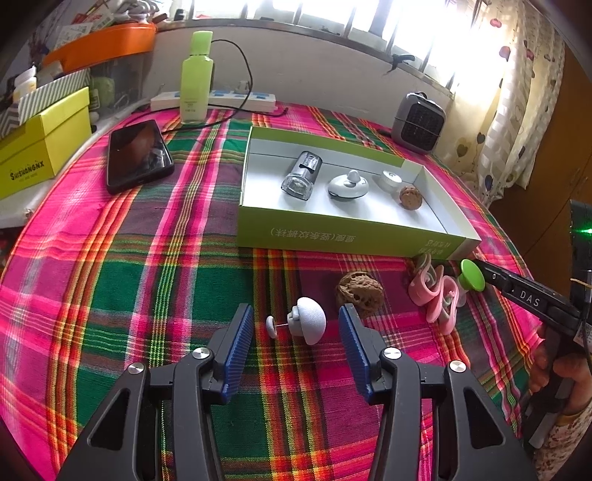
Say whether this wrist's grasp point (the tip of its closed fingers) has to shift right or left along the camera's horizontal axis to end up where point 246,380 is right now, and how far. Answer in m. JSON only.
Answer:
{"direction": "left", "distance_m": 0.025}

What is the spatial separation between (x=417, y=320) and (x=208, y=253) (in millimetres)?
158

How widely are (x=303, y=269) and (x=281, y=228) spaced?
33 millimetres

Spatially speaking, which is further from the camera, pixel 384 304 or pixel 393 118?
pixel 393 118

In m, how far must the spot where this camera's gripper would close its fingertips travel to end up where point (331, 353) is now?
0.033

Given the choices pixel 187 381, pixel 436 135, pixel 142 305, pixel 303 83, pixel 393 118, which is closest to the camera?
pixel 187 381

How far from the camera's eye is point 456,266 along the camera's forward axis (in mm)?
198

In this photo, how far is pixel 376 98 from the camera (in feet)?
1.775

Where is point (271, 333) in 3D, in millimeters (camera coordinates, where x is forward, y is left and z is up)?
(118, 13, -44)

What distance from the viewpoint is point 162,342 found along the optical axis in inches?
4.02

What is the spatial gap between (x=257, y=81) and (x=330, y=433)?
672 mm

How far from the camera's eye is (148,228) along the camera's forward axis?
0.147m

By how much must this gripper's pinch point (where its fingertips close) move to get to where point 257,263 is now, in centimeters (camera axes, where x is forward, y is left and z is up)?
(1.9, 2.6, 2.7)

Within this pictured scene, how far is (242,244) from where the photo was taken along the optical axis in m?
0.152

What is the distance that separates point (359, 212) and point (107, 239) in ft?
0.734

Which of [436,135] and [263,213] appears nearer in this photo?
[263,213]

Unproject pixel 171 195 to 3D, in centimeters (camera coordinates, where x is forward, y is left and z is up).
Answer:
(17.5, 10.9, 4.9)

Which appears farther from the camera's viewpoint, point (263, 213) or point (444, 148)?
point (444, 148)

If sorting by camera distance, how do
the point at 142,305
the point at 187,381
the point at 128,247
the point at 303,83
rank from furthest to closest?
the point at 303,83, the point at 128,247, the point at 142,305, the point at 187,381

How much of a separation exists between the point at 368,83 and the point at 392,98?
0.317 ft

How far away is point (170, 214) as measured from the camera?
16.2 cm

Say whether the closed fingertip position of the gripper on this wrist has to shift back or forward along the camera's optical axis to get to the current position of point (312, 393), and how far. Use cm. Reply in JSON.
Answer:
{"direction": "back", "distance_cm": 2.7}

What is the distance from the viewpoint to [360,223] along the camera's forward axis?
0.478 feet

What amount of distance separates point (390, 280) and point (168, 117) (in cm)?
41.5

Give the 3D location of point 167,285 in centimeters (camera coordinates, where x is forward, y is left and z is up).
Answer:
(12.4, 8.0, -2.1)

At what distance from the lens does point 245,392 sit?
9.7cm

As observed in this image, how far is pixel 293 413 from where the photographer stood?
95 millimetres
